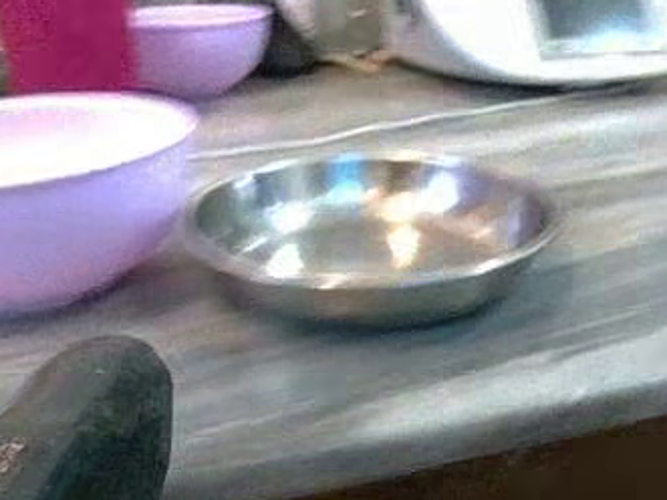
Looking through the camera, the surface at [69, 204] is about 12 inches away.
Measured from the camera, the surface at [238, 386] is 11 inches away.
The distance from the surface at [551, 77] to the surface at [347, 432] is 19 inches.
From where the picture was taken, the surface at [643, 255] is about 14 inches away.
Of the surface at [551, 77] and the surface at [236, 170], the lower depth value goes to the surface at [236, 170].
